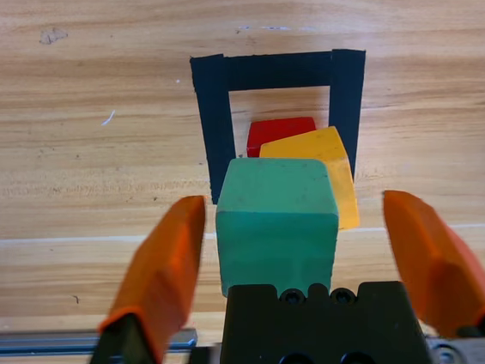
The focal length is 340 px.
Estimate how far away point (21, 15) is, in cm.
18.5
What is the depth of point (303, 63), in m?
0.199
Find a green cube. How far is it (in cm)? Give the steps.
Pixel: (275, 223)
Endpoints: (216, 227), (338, 223)
Size in the image = √((338 - 216)² + (227 - 223)²) = 122 px
Actual size ≈ 3.9 cm
Depth = focal length × actual size / size in the image = 340 × 3.9 / 122 = 10.9 cm
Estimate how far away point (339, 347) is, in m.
0.066
